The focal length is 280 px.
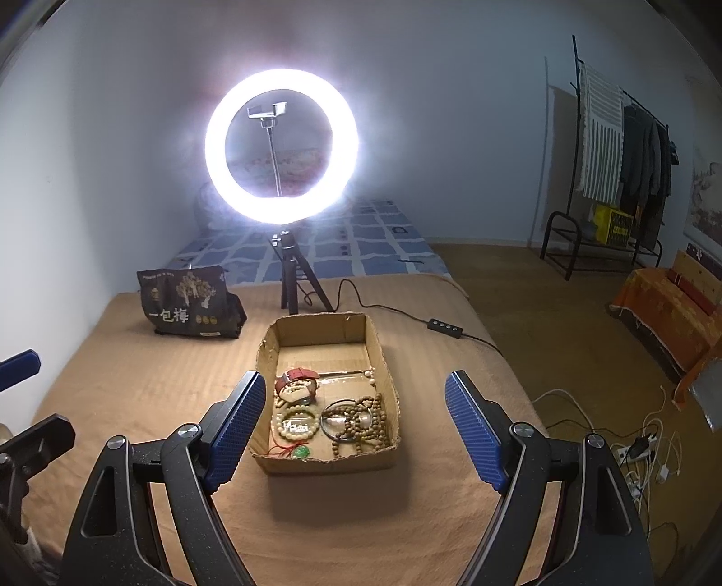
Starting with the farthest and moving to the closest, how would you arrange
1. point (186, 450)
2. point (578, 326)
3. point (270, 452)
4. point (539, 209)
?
point (539, 209) → point (578, 326) → point (270, 452) → point (186, 450)

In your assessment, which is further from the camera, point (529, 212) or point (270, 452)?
point (529, 212)

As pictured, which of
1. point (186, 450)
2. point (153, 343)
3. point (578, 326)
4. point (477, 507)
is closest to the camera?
point (186, 450)

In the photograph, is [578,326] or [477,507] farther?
[578,326]

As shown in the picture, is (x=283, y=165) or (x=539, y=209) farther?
(x=539, y=209)

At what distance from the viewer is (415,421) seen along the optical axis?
0.352 m

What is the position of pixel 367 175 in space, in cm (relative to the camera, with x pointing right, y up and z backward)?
(7.3, 75.5, -156.0)

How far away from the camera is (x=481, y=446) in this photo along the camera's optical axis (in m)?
0.077

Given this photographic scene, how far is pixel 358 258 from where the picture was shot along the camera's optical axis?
843 mm

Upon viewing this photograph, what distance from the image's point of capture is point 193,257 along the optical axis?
0.919 meters

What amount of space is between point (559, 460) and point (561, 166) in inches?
91.44

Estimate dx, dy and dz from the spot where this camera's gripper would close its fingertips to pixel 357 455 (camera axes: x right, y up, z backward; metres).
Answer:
(0.001, -0.120, -0.119)

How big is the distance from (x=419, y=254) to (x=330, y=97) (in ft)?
2.048

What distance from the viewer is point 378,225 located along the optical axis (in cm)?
115.2

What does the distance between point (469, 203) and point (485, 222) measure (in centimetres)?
19.5

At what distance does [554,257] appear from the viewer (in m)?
1.631

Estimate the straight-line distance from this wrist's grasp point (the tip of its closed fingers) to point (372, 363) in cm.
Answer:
31.2

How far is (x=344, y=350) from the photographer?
0.477 metres

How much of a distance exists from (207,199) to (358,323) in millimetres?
1028

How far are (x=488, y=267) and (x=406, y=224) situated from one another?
0.683 m

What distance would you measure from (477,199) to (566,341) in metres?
1.139

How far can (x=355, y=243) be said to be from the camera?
3.159 ft

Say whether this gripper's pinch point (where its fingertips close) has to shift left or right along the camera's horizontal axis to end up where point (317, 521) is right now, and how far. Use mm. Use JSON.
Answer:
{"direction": "left", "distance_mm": 43}

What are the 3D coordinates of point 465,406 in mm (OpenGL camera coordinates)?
(41, -40, -93)

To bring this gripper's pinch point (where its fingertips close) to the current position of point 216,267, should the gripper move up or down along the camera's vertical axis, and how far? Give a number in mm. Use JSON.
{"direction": "up", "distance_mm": 95}

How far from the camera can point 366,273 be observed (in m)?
0.756

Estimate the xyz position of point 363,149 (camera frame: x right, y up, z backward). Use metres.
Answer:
(0.047, 0.890, -1.477)
